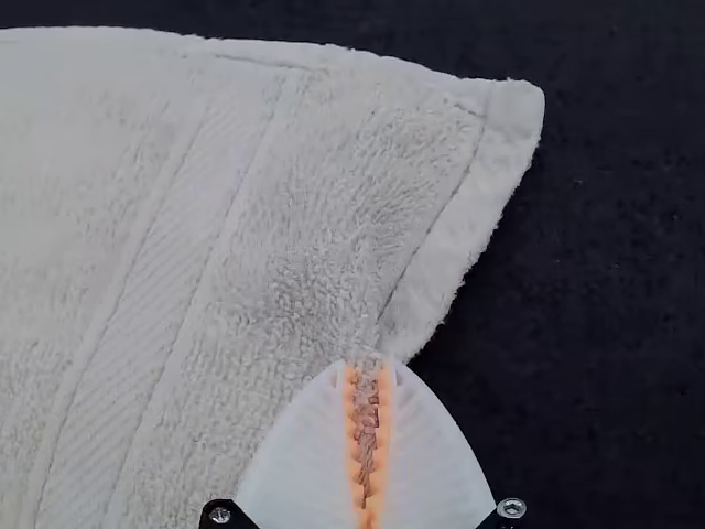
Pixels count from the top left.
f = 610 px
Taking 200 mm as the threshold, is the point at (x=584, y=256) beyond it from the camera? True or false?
false
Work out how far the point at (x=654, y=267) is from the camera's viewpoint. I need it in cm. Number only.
13.5
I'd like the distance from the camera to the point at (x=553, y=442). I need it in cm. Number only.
12.2
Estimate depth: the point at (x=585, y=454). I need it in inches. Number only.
4.7
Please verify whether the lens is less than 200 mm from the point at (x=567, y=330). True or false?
true
